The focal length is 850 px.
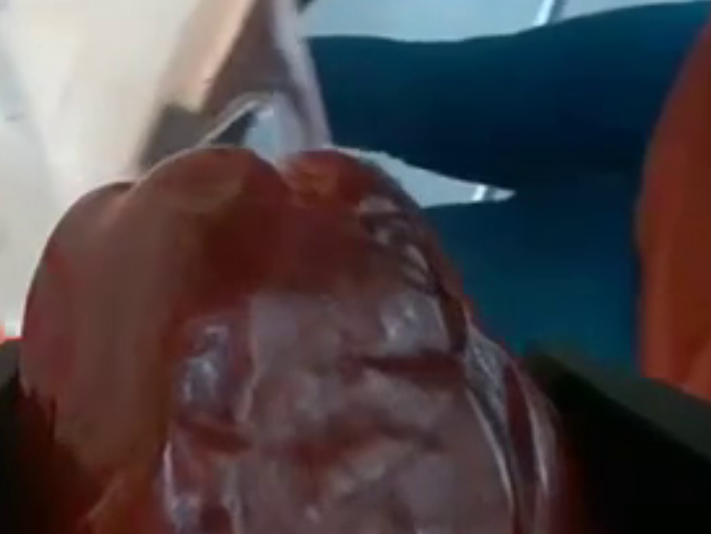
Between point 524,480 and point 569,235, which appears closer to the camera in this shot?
point 524,480

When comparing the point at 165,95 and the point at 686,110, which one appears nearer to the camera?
the point at 165,95

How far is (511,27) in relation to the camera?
77.34 inches

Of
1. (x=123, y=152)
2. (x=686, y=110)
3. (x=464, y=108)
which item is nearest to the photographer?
(x=123, y=152)

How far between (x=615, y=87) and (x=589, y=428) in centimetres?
68.2

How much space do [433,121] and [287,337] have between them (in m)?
0.823

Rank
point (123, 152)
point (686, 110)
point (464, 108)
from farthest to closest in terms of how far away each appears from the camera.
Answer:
point (464, 108), point (686, 110), point (123, 152)

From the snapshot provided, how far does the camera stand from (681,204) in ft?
2.028

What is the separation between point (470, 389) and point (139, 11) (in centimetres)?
22.2

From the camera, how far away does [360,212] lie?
0.085 m

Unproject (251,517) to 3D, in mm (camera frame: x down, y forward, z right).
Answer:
(20, 68, -8)

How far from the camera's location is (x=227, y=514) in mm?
67

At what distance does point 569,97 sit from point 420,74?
7.32 inches

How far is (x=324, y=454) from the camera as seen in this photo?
0.235 feet

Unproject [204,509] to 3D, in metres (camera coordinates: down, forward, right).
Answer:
(0.019, 0.067, -0.012)

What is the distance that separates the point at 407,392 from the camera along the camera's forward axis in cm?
7.7

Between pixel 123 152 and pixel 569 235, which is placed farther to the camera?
pixel 569 235

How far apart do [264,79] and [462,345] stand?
247 mm

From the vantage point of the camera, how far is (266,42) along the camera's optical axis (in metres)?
0.309

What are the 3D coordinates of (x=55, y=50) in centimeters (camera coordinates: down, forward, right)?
(-6.6, 24.3, -9.1)

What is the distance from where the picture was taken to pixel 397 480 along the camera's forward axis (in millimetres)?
73

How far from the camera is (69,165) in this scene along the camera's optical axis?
25.4 cm
